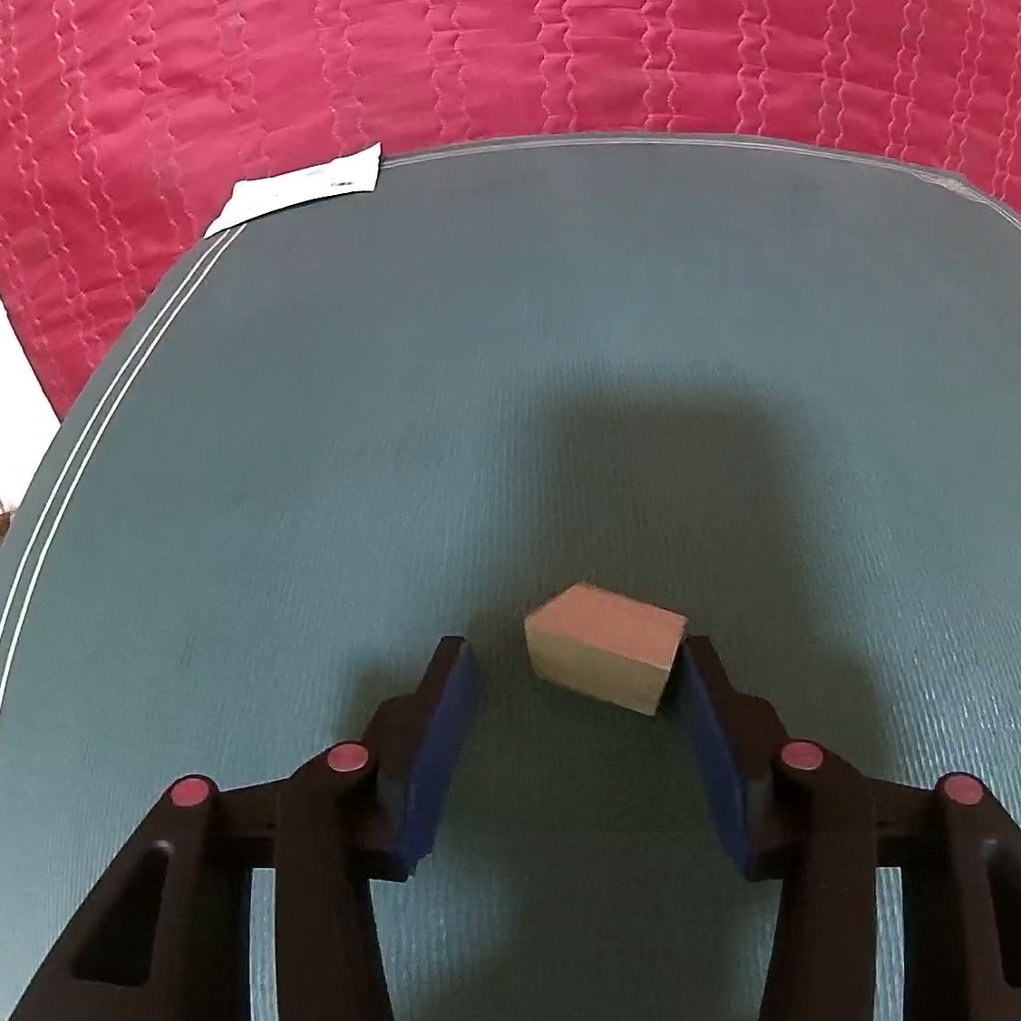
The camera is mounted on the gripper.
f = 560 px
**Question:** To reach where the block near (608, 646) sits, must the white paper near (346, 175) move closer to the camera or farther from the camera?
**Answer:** closer

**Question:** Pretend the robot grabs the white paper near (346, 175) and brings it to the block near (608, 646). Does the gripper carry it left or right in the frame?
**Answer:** right

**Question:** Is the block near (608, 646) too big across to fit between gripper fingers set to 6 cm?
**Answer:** no

